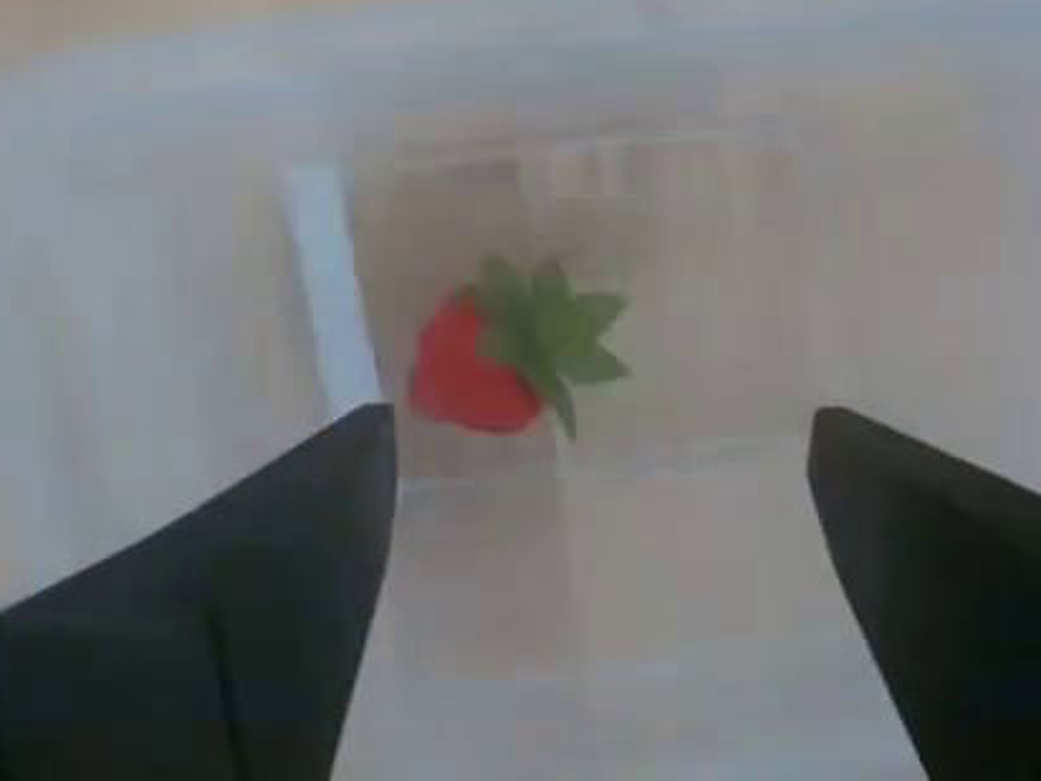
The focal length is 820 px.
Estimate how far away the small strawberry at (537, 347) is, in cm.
20.5
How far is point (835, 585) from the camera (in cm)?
23.2
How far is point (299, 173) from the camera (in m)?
0.190
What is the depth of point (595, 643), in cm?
22.6
